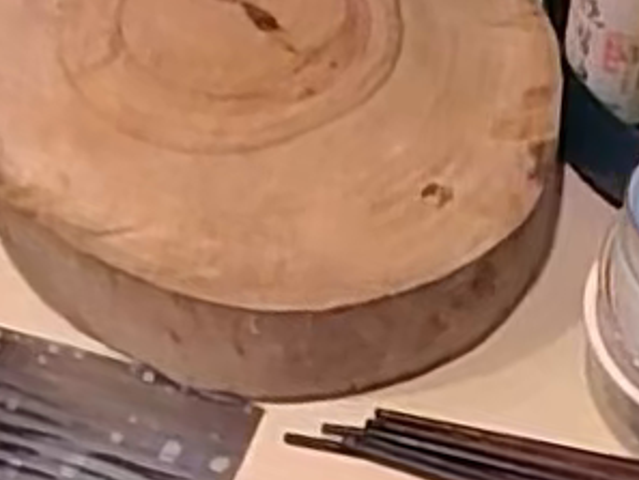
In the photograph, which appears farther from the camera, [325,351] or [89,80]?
[89,80]

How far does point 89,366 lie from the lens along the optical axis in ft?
2.21

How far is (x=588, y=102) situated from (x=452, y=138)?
93 millimetres

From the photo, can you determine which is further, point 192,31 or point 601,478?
point 192,31

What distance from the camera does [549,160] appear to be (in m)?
0.65

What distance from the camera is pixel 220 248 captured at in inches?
24.17

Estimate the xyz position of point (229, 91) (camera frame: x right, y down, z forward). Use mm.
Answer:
(-47, -78, 681)

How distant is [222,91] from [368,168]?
9.2 cm

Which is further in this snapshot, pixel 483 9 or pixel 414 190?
pixel 483 9

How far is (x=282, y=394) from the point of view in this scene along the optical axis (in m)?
0.65

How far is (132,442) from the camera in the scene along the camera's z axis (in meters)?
0.64

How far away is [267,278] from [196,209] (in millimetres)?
55

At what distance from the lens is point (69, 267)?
2.060 ft

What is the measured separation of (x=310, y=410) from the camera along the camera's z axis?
64.9cm

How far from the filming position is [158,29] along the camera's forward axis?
0.71 meters

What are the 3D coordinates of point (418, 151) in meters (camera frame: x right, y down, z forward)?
(0.050, -0.045, 0.656)

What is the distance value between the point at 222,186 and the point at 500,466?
192 mm

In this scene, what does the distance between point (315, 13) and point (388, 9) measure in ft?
0.13

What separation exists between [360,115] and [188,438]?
0.612 ft

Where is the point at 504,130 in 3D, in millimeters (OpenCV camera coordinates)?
(95, -57, 667)

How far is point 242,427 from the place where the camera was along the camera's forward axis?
0.66 m
